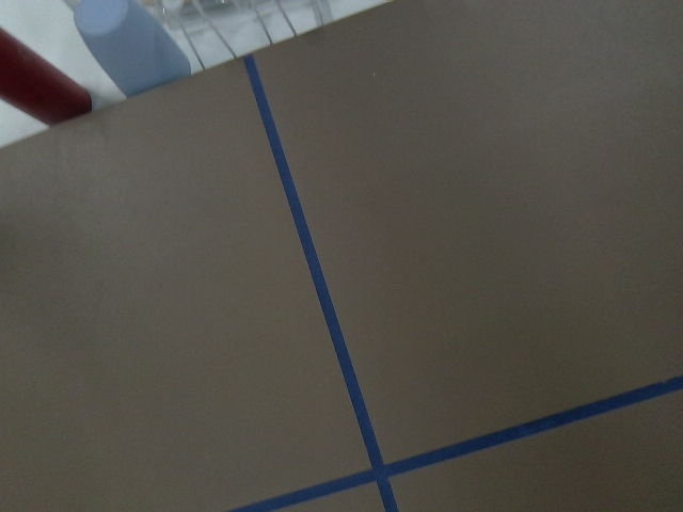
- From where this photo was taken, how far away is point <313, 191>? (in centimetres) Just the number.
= 44.8
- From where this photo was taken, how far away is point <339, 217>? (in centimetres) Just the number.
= 44.2
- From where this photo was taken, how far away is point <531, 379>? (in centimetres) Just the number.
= 40.5
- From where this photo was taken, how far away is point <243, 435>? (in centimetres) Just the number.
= 42.9
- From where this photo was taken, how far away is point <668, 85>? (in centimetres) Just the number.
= 42.1
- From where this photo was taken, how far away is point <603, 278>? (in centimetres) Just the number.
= 40.8
